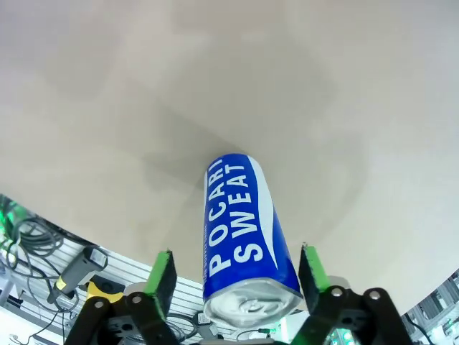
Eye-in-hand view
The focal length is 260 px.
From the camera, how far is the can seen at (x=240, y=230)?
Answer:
12.5 cm.
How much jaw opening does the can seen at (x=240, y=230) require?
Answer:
4.2 cm.
